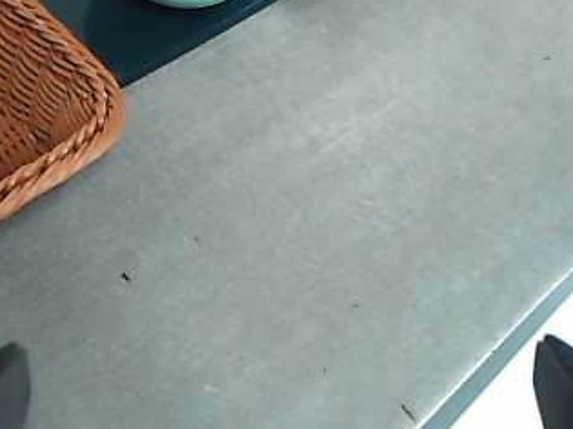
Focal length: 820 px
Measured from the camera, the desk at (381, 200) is 47.8 centimetres away.
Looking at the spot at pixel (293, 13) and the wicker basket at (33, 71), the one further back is the spot at pixel (293, 13).
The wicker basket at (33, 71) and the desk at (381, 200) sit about 20.5 centimetres from each other.
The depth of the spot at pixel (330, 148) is 49.0 centimetres.
